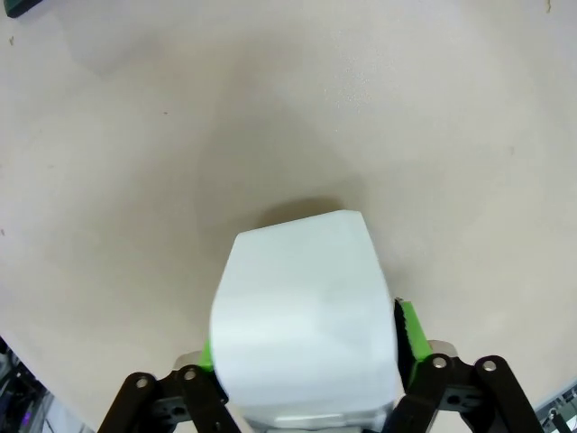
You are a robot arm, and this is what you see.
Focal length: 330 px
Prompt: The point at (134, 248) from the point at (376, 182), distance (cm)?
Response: approx. 10.9 centimetres

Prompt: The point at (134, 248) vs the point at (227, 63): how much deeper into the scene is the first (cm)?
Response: approx. 2.9 centimetres

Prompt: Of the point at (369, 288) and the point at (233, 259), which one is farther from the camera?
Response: the point at (233, 259)

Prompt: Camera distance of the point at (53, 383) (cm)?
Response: approx. 17.7 centimetres

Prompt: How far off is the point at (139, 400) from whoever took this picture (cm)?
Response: approx. 8.3 centimetres

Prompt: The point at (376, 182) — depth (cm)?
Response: approx. 13.2 centimetres

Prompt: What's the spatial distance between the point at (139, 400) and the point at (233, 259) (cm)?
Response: approx. 5.7 centimetres

